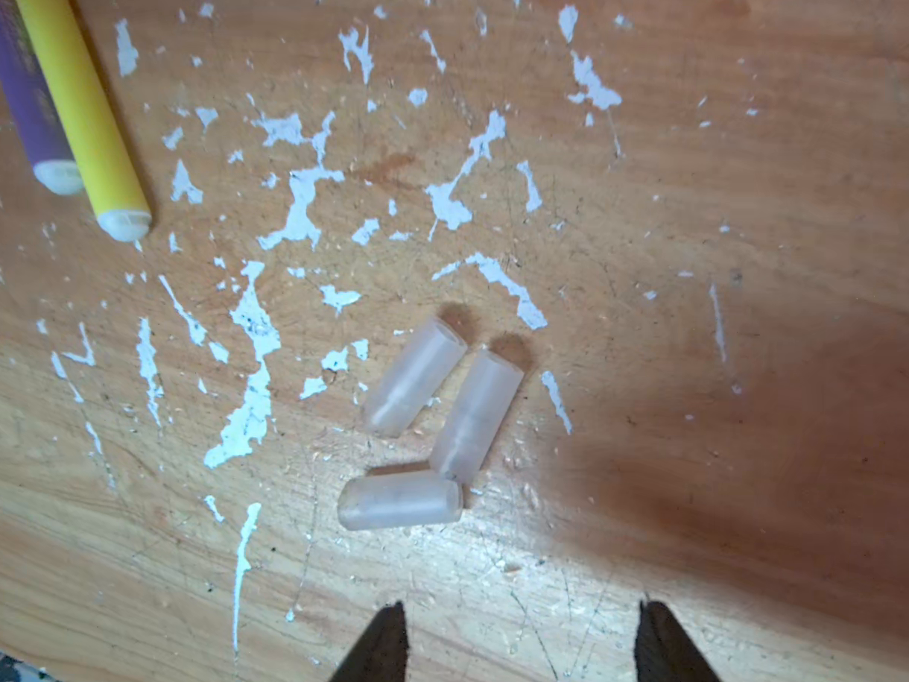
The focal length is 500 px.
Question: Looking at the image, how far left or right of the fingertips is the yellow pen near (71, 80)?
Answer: Looks like 160 millimetres left.

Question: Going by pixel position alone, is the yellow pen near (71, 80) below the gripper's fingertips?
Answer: No.

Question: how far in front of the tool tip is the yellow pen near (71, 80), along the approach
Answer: Around 142 millimetres forward.

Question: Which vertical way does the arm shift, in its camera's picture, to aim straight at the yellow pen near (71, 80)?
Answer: Up, in the image.

